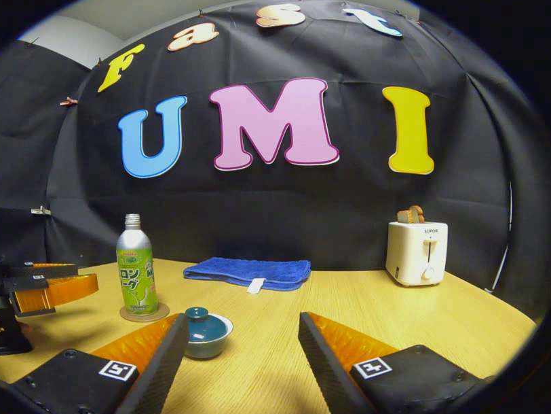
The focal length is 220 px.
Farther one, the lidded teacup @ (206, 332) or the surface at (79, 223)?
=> The surface at (79, 223)
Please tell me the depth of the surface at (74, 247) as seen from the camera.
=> Roughly 0.720m
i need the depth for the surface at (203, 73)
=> Roughly 0.621m
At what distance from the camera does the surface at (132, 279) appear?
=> Roughly 0.269m
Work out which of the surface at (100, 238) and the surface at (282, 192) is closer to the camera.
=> The surface at (282, 192)
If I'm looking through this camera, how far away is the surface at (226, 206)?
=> Roughly 0.670m
